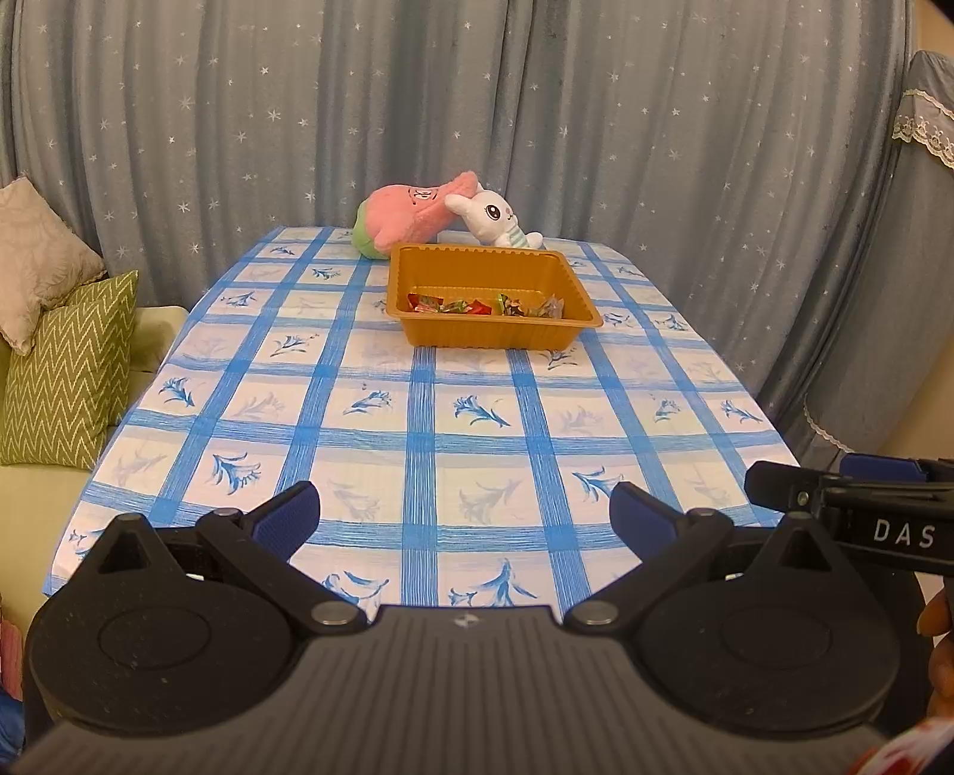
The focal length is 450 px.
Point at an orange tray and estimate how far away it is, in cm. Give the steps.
Location: (418, 334)
Endpoints: (386, 293), (591, 300)
Size in the image = sqrt((591 - 386)**2 + (300 - 293)**2) = 205 px
True size ~ 27.0 cm
Depth = focal length * true size / size in the image = 450 * 27.0 / 205 = 59.3 cm
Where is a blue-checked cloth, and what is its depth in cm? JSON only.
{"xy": [418, 429], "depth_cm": 44.4}
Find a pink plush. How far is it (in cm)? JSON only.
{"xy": [406, 217], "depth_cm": 71.5}
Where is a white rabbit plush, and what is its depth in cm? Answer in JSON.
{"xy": [495, 222], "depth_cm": 71.7}
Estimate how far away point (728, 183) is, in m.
0.982
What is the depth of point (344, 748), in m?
0.035
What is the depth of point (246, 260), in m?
0.736
